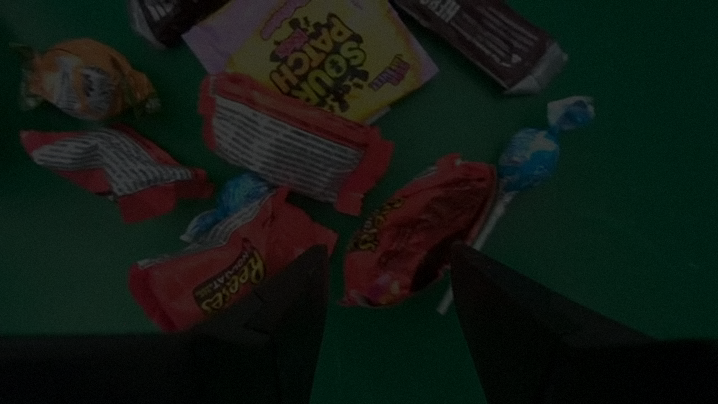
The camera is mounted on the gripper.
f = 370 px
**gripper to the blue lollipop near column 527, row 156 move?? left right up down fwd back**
5.0 cm to the right, 2.5 cm up, 3.1 cm forward.

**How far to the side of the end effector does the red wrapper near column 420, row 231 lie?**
0.8 cm to the right.

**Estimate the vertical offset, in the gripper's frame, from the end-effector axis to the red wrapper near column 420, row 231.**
0.8 cm up.

